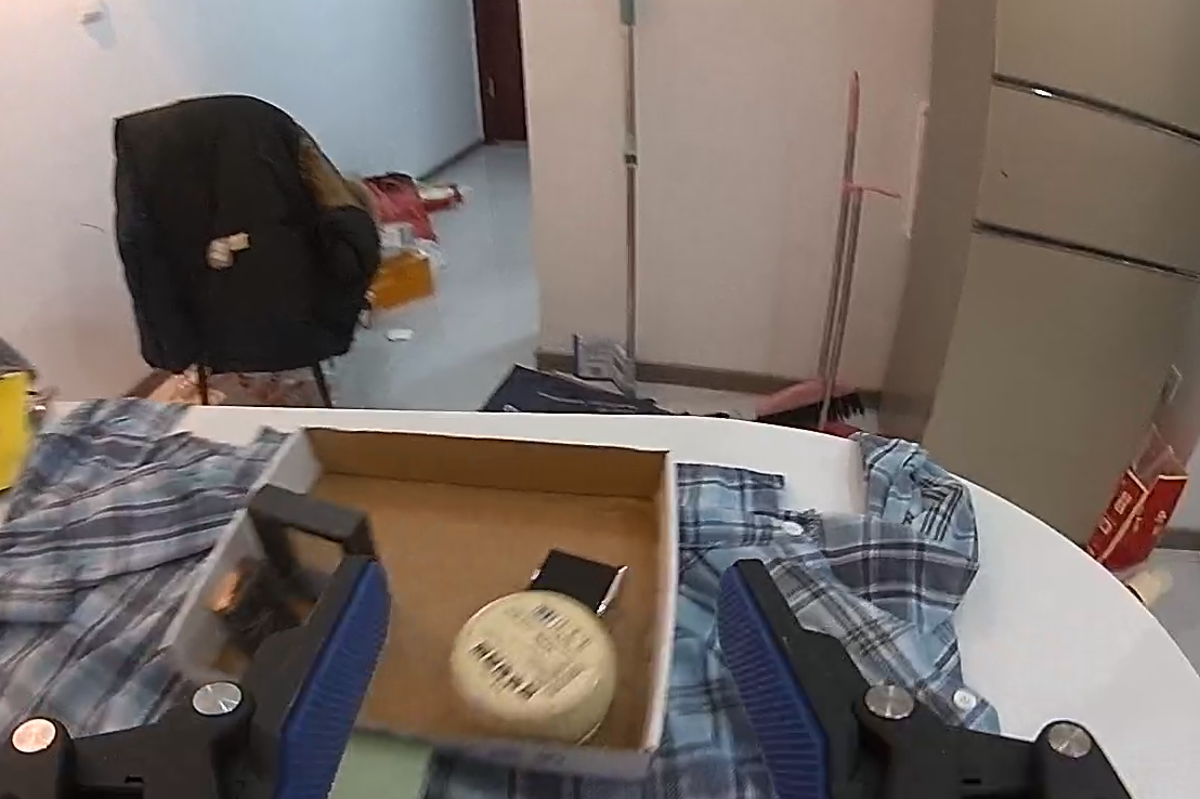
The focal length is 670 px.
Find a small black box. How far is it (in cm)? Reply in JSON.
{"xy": [578, 576], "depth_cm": 32.5}
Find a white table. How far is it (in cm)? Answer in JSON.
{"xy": [1069, 650], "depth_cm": 27.8}
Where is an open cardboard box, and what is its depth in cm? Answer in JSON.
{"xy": [663, 617], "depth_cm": 29.8}
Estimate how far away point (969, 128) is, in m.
0.91
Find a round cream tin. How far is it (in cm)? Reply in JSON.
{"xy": [535, 660], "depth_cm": 26.6}
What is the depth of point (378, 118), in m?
3.08
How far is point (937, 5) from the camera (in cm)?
103.5
